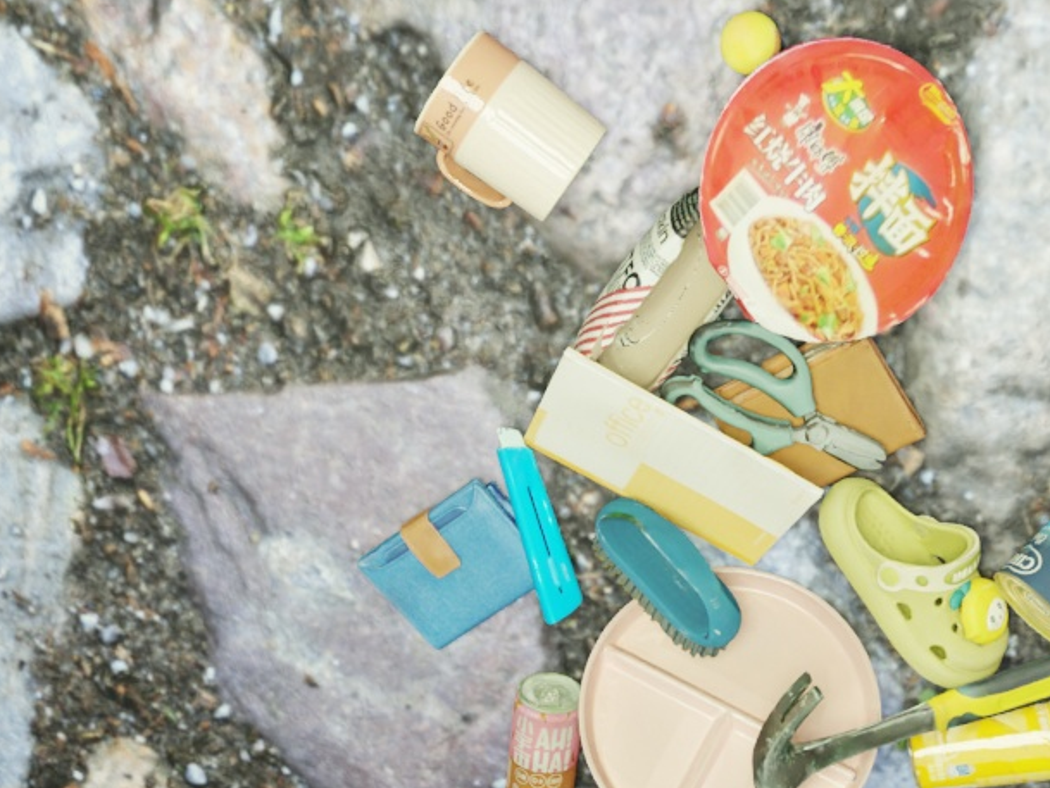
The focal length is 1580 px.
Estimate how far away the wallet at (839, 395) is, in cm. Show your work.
Edge pixels: (770, 458), (898, 380)
Physical size parallel to the image plane: about 11.0 cm
Size in the image = sqrt((898 - 770)^2 + (458 - 380)^2) = 150 px
Depth = focal length * physical size / size in the image = 1580 * 11.0 / 150 = 115.9 cm
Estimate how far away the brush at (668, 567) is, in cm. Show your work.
Edge pixels: (603, 506), (730, 641)
Physical size parallel to the image plane: about 14.0 cm
Size in the image = sqrt((730 - 603)^2 + (641 - 506)^2) = 185 px
Depth = focal length * physical size / size in the image = 1580 * 14.0 / 185 = 119.6 cm
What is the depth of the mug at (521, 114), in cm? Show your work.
Edge pixels: (436, 85), (571, 183)
Physical size parallel to the image plane: about 11.5 cm
Size in the image = sqrt((571 - 436)^2 + (183 - 85)^2) = 167 px
Depth = focal length * physical size / size in the image = 1580 * 11.5 / 167 = 108.8 cm
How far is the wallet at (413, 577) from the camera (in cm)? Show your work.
Edge pixels: (380, 593), (509, 504)
Physical size parallel to the image plane: about 12.5 cm
Size in the image = sqrt((509 - 380)^2 + (593 - 504)^2) = 157 px
Depth = focal length * physical size / size in the image = 1580 * 12.5 / 157 = 125.8 cm
